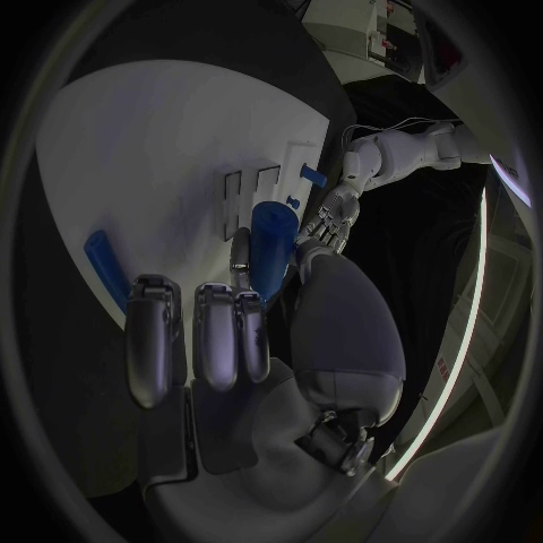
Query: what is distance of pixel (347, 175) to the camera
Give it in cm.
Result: Around 30.4 cm
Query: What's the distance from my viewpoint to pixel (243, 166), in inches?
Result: Around 5.4 in
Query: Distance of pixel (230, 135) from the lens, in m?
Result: Around 0.107 m
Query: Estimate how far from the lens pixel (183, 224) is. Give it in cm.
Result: Around 11.2 cm
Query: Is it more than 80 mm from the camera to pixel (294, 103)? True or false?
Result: True
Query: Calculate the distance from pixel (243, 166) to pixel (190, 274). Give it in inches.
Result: Around 4.0 in
